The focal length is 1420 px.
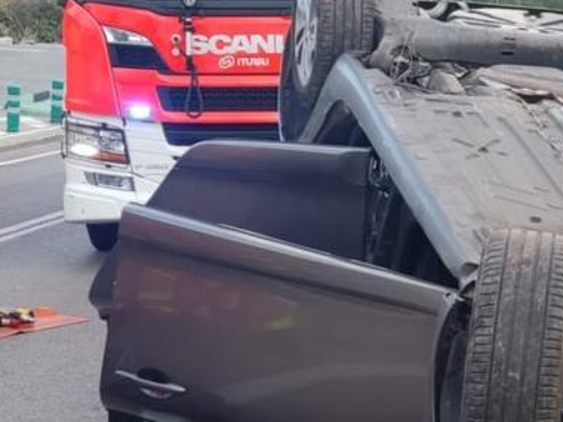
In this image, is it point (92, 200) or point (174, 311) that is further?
point (92, 200)

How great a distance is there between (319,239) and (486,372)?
1914 mm

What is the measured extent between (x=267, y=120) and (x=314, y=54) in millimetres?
2473

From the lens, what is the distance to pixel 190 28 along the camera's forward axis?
802cm

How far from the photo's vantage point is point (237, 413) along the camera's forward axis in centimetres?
420

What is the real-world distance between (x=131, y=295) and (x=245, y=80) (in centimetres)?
378

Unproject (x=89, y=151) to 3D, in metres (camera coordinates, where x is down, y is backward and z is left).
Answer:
(-0.35, -8.32, 1.13)

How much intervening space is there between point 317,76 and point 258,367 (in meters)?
1.94

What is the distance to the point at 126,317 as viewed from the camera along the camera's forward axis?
14.7ft

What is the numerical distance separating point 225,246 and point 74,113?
14.5ft

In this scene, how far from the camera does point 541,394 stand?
3201 millimetres

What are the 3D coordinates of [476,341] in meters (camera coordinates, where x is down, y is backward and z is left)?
(0.30, -3.29, -0.45)

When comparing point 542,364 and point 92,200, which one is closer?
point 542,364

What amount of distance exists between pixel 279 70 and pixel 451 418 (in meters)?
4.74

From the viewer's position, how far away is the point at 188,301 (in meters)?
4.31

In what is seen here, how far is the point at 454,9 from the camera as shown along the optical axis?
609 cm

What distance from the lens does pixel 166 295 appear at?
4371 mm

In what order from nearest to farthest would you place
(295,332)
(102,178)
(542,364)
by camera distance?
(542,364), (295,332), (102,178)

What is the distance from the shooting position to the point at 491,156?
14.4 ft

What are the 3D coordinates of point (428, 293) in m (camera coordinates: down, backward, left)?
(0.21, -3.62, -0.37)

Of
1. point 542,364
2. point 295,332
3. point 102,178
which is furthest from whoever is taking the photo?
point 102,178

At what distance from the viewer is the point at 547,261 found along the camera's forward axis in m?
3.32
